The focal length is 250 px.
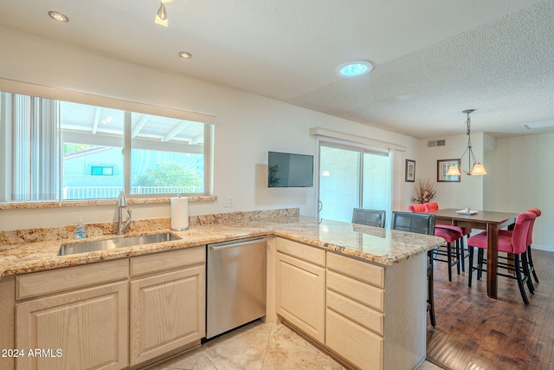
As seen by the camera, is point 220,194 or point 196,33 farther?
point 220,194

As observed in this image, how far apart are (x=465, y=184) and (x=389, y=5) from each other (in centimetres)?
483

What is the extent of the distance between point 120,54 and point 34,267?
5.25ft

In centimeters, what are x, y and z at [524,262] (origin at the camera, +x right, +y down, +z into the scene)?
(284, 89, 290)

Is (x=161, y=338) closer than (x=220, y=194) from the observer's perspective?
Yes

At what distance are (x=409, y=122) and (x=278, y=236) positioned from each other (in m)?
3.12

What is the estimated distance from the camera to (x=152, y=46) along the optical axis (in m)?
1.87

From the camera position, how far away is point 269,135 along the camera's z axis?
298 cm

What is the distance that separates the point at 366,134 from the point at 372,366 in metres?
3.45

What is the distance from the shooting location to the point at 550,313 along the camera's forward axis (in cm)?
248

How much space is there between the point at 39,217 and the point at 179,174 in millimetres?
1047

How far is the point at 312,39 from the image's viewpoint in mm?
1759

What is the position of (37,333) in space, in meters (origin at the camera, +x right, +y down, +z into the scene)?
(-1.29, 0.80, 1.36)

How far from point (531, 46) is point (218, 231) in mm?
2727

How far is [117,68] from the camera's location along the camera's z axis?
205cm

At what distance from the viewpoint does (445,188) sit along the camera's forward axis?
5242 mm

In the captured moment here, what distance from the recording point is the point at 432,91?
8.88ft

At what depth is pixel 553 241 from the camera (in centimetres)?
473

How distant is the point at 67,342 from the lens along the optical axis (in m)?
1.44

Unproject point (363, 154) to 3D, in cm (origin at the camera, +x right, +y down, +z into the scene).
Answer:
(150, -52, 434)

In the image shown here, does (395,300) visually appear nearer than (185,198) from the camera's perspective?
Yes

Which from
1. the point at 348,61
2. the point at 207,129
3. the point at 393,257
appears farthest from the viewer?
the point at 207,129

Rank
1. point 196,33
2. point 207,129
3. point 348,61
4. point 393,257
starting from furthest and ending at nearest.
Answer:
1. point 207,129
2. point 348,61
3. point 196,33
4. point 393,257
